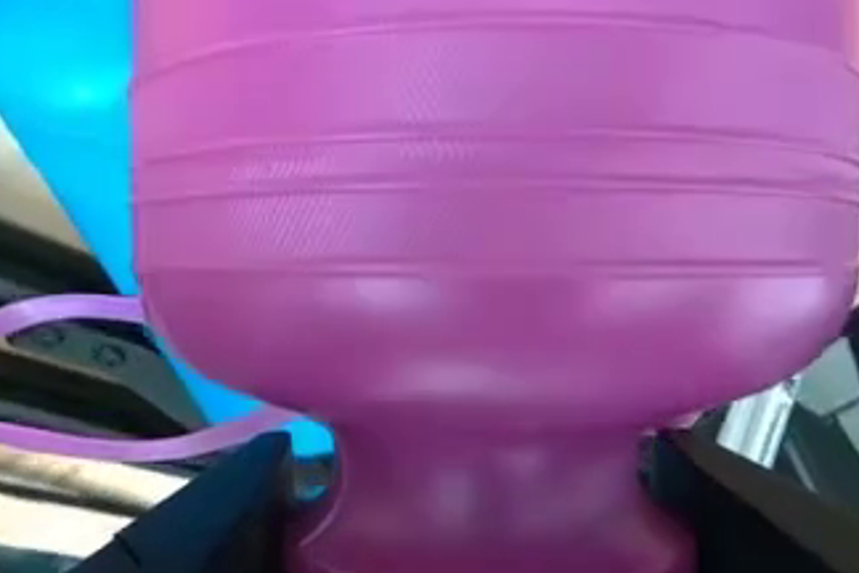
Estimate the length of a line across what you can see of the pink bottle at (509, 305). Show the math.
Actual size ≈ 6.9 cm
Edges: (149, 305), (849, 305)
Apparent size = 849 - 149 = 700 px
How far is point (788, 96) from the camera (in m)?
0.076
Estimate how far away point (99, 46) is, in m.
0.140
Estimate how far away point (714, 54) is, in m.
0.072
